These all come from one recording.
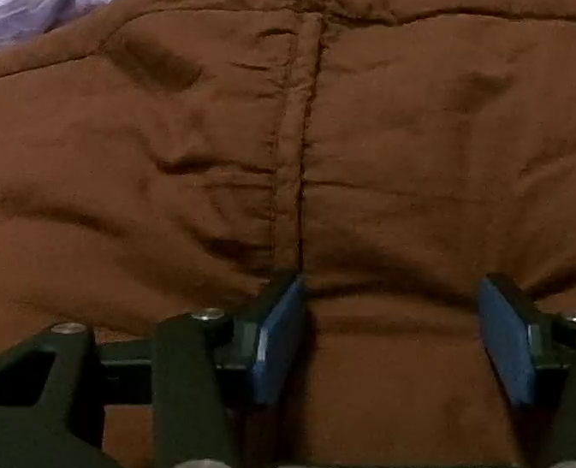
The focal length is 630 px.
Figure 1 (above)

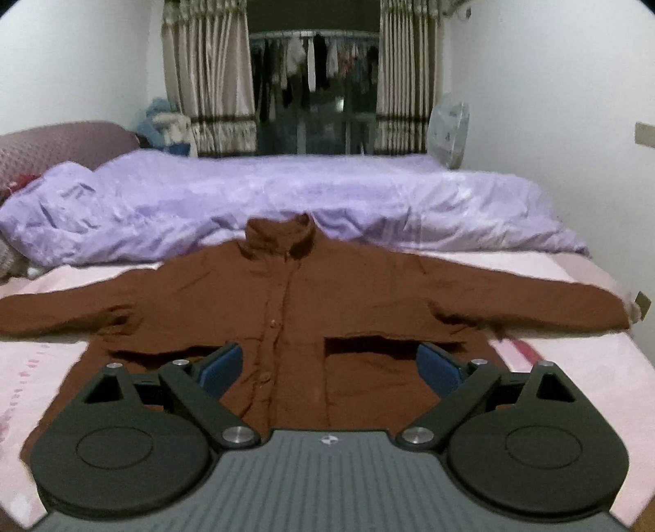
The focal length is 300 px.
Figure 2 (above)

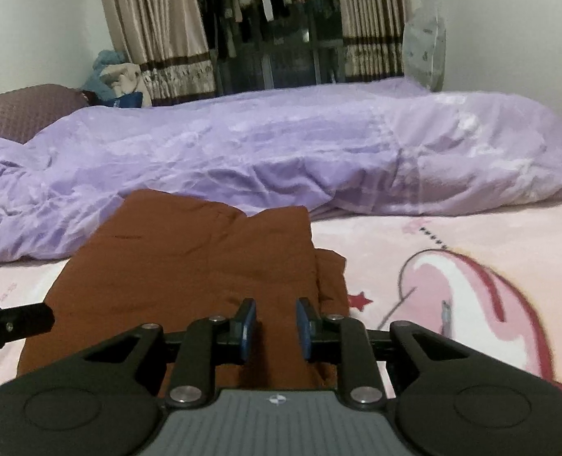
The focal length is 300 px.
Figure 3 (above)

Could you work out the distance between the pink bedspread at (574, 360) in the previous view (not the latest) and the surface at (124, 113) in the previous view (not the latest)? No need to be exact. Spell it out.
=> one hundred twenty inches
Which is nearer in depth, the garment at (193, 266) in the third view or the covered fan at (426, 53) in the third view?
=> the garment
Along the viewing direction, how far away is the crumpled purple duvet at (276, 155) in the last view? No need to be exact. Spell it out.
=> twenty inches
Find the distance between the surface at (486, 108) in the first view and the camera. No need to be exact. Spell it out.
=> seven inches
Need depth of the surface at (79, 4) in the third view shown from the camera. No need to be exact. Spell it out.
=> sixty-nine inches
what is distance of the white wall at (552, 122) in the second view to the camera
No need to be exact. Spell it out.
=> forty-eight inches
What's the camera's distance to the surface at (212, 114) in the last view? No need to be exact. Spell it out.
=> forty-nine inches
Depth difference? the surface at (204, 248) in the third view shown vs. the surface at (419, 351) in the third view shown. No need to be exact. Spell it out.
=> seven inches
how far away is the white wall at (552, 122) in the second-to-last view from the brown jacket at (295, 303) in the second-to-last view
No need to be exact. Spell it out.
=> sixty-nine inches
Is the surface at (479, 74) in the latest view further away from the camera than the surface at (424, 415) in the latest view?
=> yes
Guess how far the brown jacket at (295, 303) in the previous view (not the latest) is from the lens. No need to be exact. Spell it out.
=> eighteen inches
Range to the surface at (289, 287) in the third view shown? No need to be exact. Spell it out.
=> eight inches
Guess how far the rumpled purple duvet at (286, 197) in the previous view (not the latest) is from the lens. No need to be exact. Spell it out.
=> thirty-two inches
